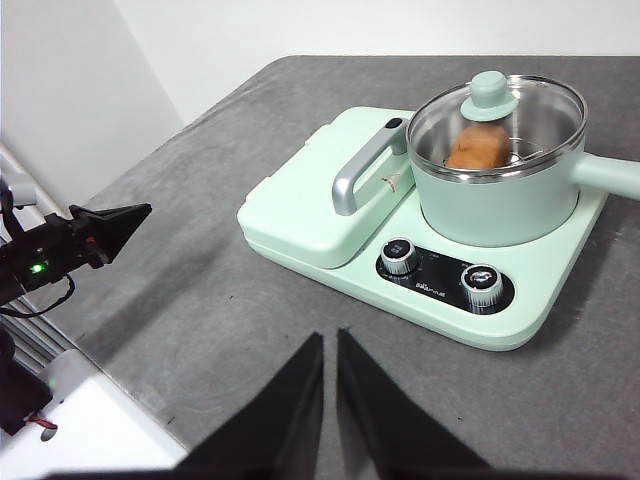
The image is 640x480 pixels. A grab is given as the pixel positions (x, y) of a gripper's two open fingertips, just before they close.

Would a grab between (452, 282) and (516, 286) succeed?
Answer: Yes

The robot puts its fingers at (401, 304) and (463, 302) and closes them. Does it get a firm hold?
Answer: No

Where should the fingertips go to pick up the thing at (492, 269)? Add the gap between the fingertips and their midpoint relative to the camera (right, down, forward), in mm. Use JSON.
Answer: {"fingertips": [[450, 290], [515, 286]], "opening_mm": 54, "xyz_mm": [134, 44, 392]}

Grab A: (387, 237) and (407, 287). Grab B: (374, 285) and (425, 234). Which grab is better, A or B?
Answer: A

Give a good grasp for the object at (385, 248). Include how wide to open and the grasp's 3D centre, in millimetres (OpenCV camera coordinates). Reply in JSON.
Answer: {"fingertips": [[377, 240], [427, 280]], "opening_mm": 79, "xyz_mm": [72, 21, 444]}

